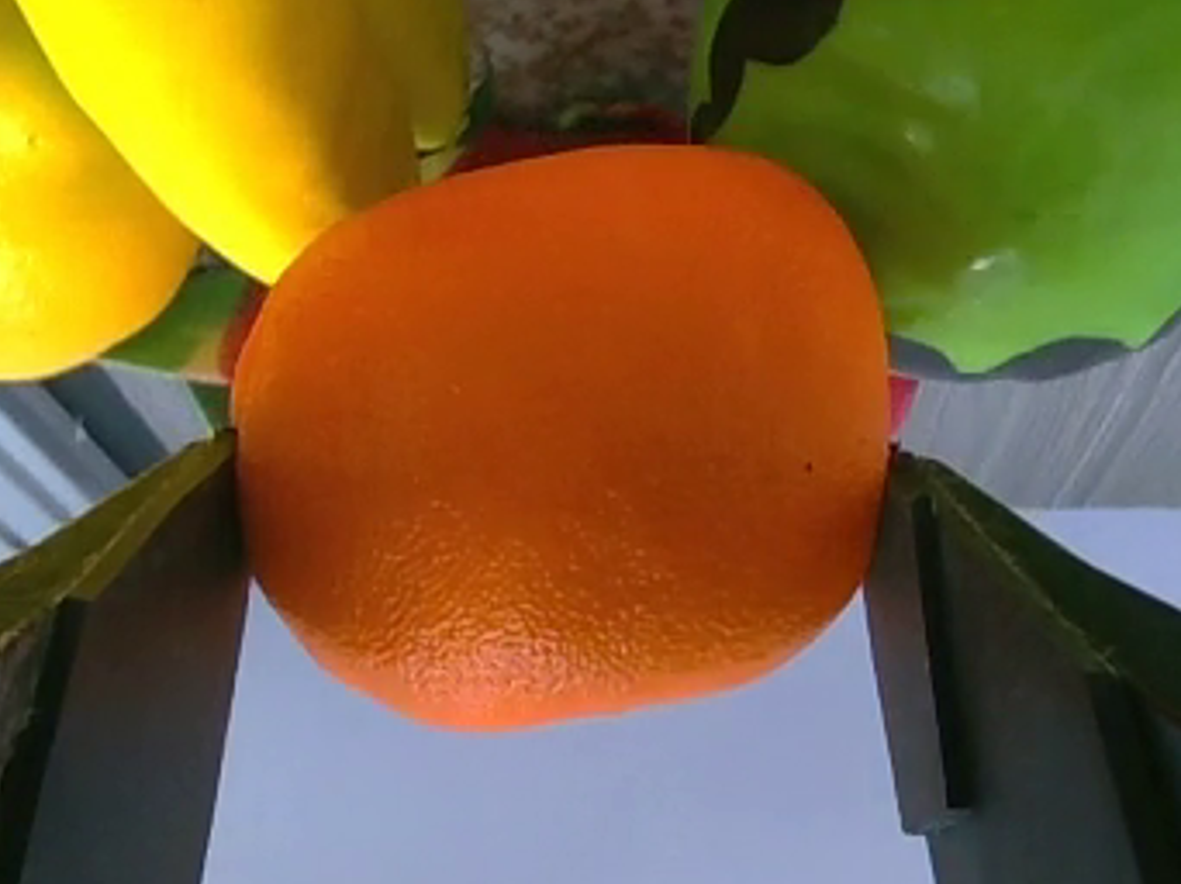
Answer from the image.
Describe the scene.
A gripper's two dark jaws hold a round orange fruit in the middle of the view. Behind it are smooth yellow objects on the left and a glossy green object on the right. A pale, plain surface shows below.
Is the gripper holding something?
Yes, it is.
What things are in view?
An orange fruit, two dark gripper jaws, smooth yellow objects, a glossy green object and a pale surface.
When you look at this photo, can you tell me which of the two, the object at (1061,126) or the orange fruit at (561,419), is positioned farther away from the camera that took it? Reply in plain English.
Between the object at (1061,126) and the orange fruit at (561,419), the greater distance from the camera belongs to the object at (1061,126).
